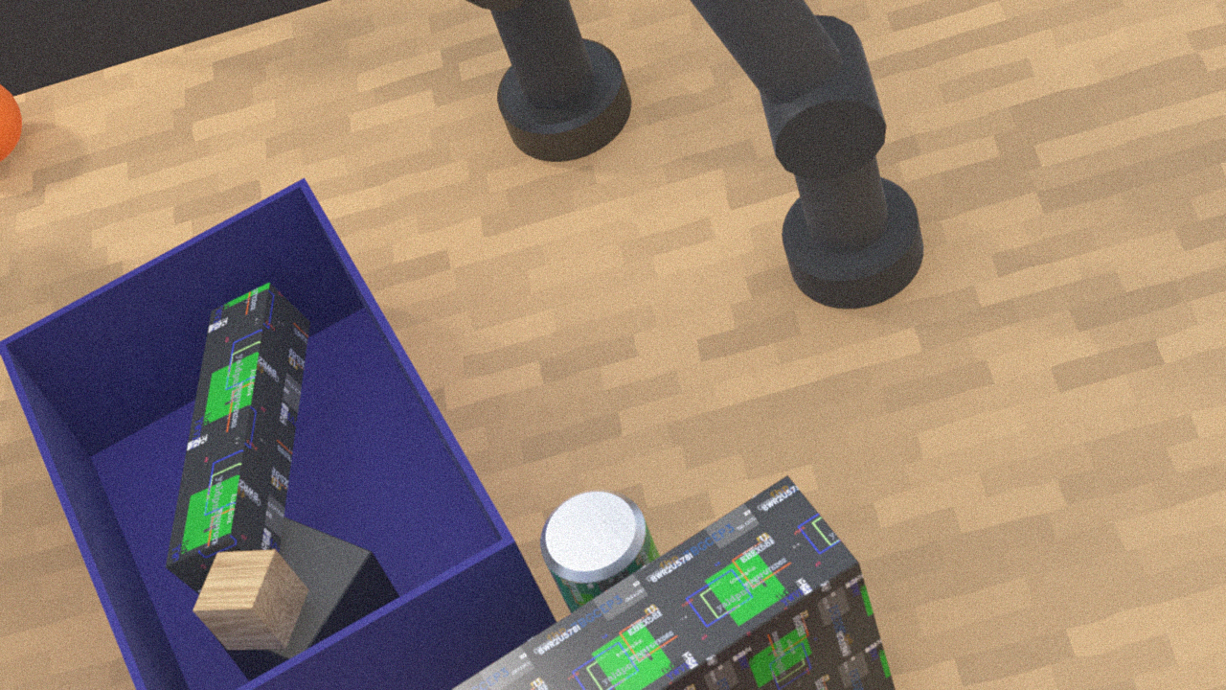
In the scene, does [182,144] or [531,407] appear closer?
[531,407]

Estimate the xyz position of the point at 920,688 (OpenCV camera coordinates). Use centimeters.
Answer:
(15.8, 17.6, 113.6)

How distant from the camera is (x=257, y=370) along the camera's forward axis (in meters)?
1.23

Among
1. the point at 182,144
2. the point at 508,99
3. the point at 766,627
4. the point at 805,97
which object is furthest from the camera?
the point at 182,144

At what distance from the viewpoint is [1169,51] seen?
1.35 meters

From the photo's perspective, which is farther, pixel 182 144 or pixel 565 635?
pixel 182 144

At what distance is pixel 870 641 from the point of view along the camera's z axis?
106.6 cm

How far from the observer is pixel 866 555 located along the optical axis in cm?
119.0

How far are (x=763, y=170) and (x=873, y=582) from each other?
306 mm

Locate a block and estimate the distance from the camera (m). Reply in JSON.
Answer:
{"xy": [251, 600], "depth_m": 1.115}

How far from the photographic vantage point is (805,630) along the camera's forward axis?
3.373ft

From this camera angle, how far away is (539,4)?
1.33m

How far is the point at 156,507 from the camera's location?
1.32 m

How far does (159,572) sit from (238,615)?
18.7 centimetres

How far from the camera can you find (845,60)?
117.8cm

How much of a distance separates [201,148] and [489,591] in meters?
0.51

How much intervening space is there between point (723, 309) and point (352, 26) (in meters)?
0.39

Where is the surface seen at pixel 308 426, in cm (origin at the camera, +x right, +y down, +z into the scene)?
(-18.3, 4.9, 133.0)
